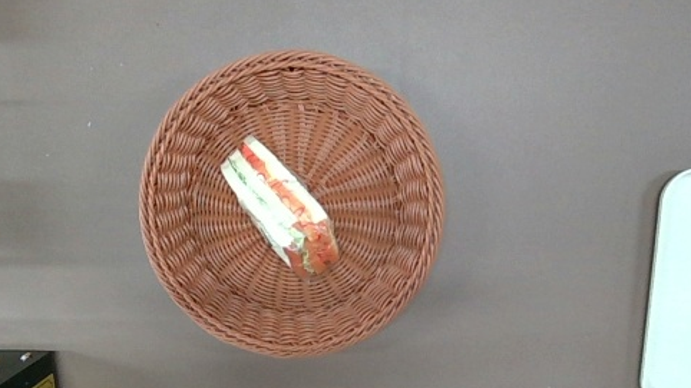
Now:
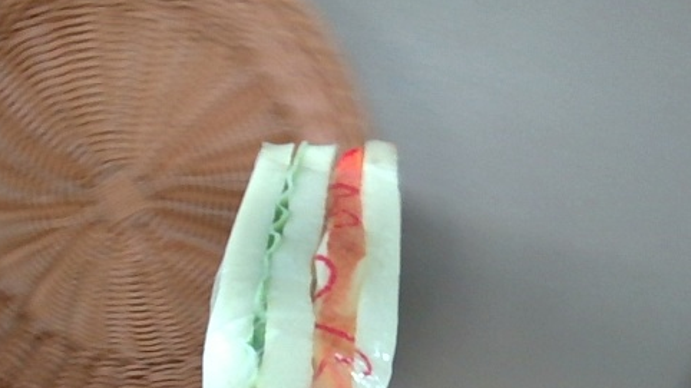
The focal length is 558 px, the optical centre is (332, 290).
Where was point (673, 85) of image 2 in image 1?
[580, 67]
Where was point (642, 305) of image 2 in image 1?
[604, 191]
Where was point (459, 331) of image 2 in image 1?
[504, 237]
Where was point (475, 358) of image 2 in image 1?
[518, 250]
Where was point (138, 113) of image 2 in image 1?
[294, 161]
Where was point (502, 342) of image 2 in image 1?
[531, 236]
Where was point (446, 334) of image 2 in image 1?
[497, 241]
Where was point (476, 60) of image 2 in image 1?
[472, 83]
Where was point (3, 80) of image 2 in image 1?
[214, 164]
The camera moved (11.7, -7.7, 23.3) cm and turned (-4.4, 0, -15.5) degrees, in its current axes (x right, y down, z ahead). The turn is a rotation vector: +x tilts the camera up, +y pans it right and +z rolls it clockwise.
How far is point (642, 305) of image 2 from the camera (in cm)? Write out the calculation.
In image 1: (604, 191)
Lens distortion: small
Corrected for the turn = (604, 191) rotated by (4.4, 0, 15.5) degrees = (630, 224)
Shift in y = 224 − 305 = -81 px
Pixels from centre = 224 − 290 = -66 px
Depth = (focal length × move down − pixels from centre × move ahead) ÷ shift = (558 × (-7.7) − (-66) × 23.3) ÷ (-81) = (-4296.6 − (-1537.8)) ÷ (-81) = -2758.8 ÷ (-81) = 34.1 cm
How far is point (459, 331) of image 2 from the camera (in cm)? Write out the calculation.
In image 1: (504, 237)
Lens distortion: small
Corrected for the turn = (504, 237) rotated by (4.4, 0, 15.5) degrees = (519, 242)
Shift in y = 242 − 331 = -89 px
Pixels from centre = 242 − 290 = -48 px
Depth = (focal length × move down − pixels from centre × move ahead) ÷ shift = (558 × (-7.7) − (-48) × 23.3) ÷ (-89) = (-4296.6 − (-1118.4)) ÷ (-89) = -3178.2 ÷ (-89) = 35.7 cm
